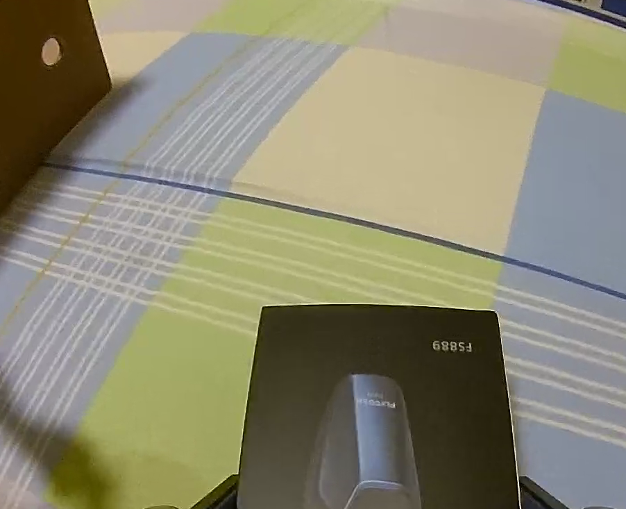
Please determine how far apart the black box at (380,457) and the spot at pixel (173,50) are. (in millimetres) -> 381 millimetres
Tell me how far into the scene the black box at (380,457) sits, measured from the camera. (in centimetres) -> 11.7 centimetres
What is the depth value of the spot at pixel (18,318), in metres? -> 0.235 metres
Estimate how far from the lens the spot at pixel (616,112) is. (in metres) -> 0.315 metres
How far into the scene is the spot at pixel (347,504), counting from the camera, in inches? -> 4.4 inches
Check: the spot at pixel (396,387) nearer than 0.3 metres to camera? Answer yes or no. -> yes
